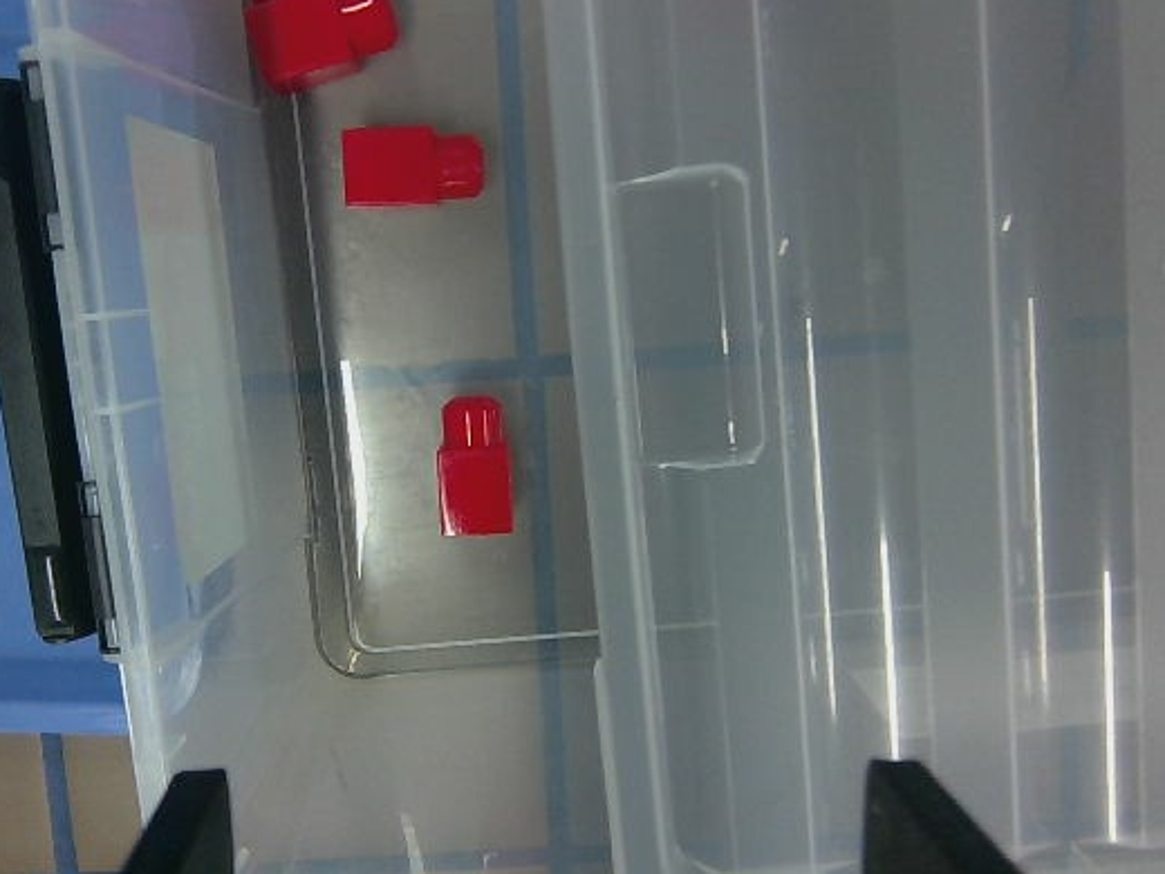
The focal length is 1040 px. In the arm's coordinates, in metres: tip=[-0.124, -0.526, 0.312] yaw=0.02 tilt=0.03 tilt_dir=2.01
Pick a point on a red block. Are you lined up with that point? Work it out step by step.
Red block: pixel (471, 465)
Where the gripper would land: (502, 492)
Gap right in the image ≈ -0.013 m
Gap up in the image ≈ 0.011 m
Image right, in the arm's axes = (cos(yaw), sin(yaw)) = (cos(0.02), sin(0.02)) = (1.000, 0.020)
Image up, in the arm's axes = (-sin(yaw), cos(yaw)) = (-0.020, 1.000)
Move = gap right * image right + gap up * image up = -0.013 * (1.000, 0.020) + 0.011 * (-0.020, 1.000) = (-0.013, 0.011) m
New position = tip + move = (-0.124, -0.526) + (-0.013, 0.011) = (-0.137, -0.515) m
Length of the move = sqrt((-0.013)^2 + 0.011^2) = 0.017 m
Lined up (within 0.02 m)? 0.017 < 0.02, so yes
